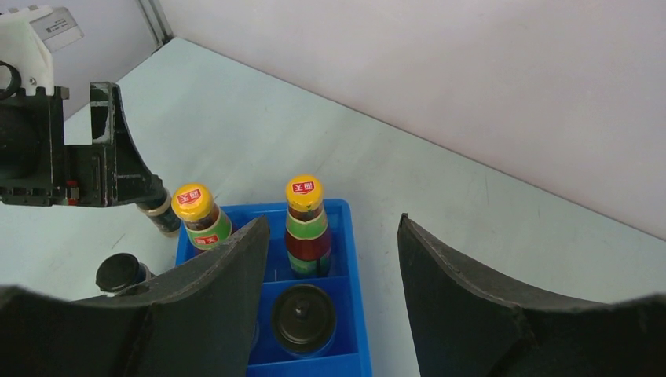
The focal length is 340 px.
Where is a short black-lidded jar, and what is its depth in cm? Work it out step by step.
Location: (304, 321)
Endpoints: (303, 284), (303, 357)
Apparent size = 357 − 284 = 73 px
Real size ≈ 6.5 cm
Depth = focal length × real size ÷ apparent size = 340 × 6.5 ÷ 73 = 30.3 cm
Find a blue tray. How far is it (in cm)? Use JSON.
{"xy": [345, 360], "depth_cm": 35.2}
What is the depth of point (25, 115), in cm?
25.0
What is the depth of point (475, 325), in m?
0.07
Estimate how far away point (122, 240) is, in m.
0.47
